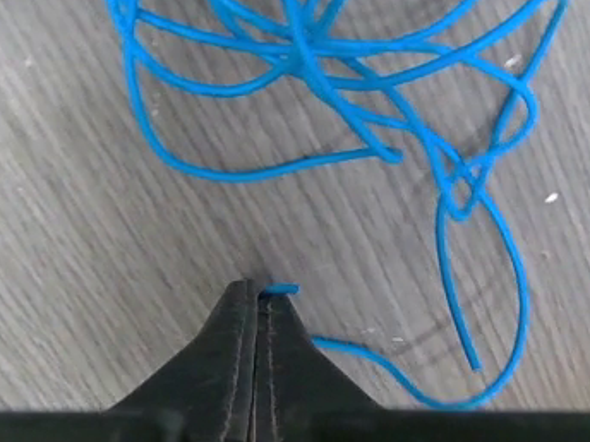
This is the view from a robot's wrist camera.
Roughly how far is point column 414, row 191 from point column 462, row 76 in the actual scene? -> The distance separating point column 414, row 191 and point column 462, row 76 is roughly 0.027 meters.
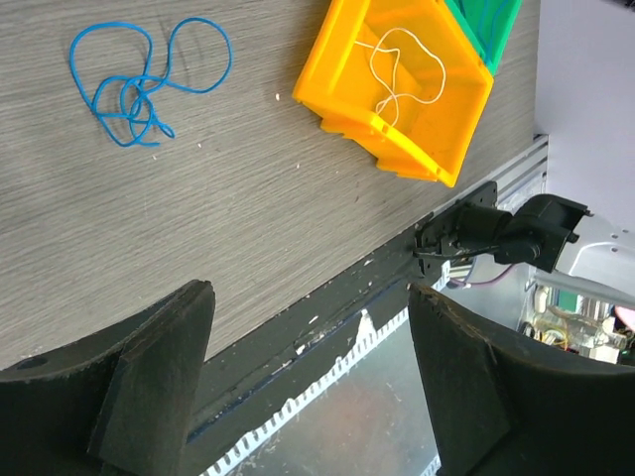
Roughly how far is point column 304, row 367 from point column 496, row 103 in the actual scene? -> The distance separating point column 304, row 367 and point column 496, row 103 is roughly 0.460 meters.
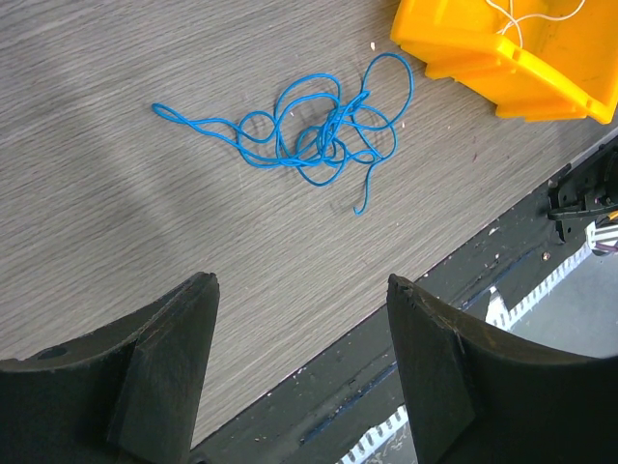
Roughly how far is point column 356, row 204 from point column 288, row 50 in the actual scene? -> The distance separating point column 356, row 204 and point column 288, row 50 is roughly 0.116 meters.
